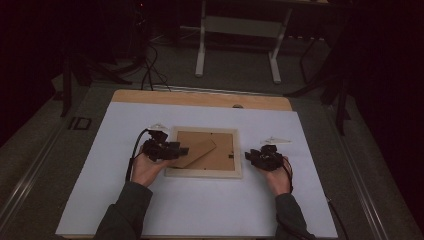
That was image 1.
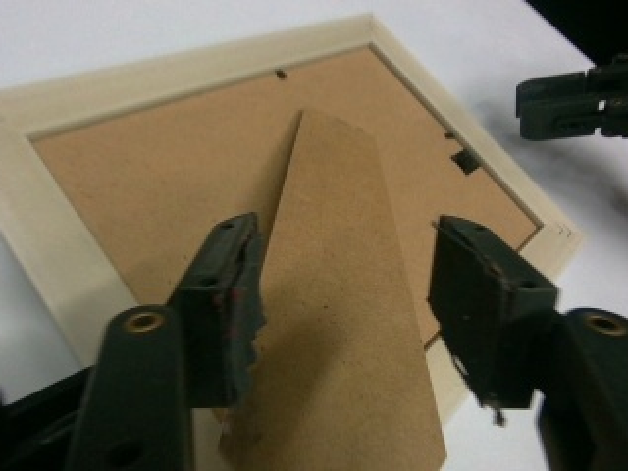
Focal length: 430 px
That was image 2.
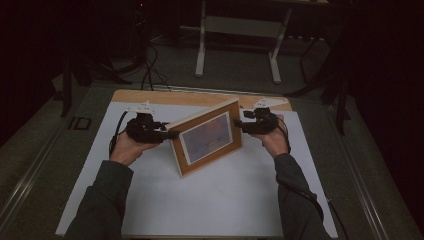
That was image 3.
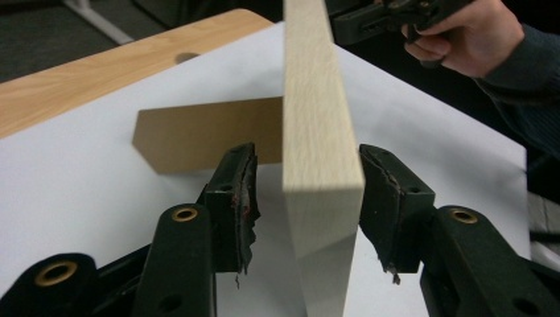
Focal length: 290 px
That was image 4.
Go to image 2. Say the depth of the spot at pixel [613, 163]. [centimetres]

35.4 centimetres

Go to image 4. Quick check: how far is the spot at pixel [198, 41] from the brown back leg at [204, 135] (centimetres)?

29.2 centimetres

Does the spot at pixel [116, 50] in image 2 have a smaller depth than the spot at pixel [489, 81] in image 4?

Yes

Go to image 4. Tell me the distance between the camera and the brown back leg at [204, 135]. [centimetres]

26.2 centimetres

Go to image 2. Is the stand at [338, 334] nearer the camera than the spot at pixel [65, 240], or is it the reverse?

The stand at [338, 334]

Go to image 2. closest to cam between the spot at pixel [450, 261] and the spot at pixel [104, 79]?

The spot at pixel [450, 261]

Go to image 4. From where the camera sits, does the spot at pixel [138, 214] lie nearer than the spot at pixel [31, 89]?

Yes

